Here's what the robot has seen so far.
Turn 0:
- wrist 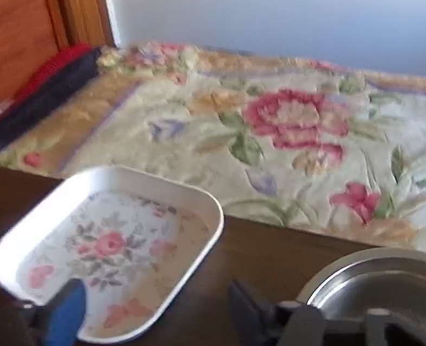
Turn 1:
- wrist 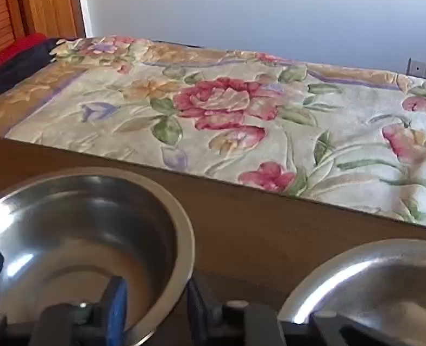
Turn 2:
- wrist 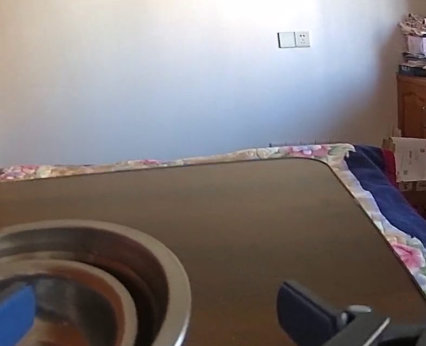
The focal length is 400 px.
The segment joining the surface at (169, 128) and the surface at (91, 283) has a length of two hundred three centimetres.
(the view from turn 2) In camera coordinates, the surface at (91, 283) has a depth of fifteen centimetres.
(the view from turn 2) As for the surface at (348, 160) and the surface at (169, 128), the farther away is the surface at (169, 128).
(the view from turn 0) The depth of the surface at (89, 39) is one hundred ninety-eight centimetres.
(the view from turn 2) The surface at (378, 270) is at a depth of twenty-five centimetres.
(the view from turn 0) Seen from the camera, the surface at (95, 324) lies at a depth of twenty-three centimetres.
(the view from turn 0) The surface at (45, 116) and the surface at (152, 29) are one hundred twenty-eight centimetres apart.
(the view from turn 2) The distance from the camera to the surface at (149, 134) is two hundred seventeen centimetres.
